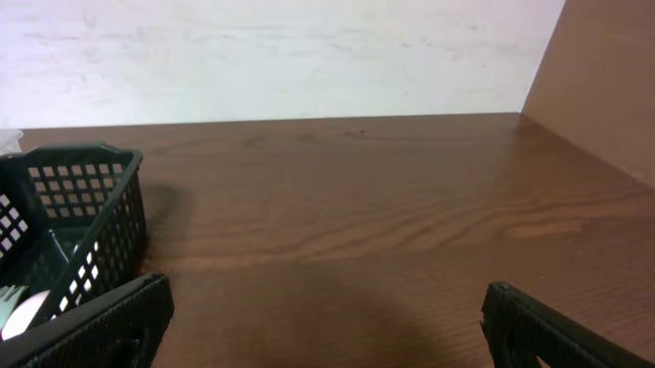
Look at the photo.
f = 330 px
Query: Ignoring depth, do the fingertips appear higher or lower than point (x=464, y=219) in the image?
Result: lower
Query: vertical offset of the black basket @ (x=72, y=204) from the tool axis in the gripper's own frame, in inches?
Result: 3.3 down
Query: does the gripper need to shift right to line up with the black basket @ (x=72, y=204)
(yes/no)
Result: no
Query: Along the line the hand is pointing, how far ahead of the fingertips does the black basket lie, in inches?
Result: 8.4
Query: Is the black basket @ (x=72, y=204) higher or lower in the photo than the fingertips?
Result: higher
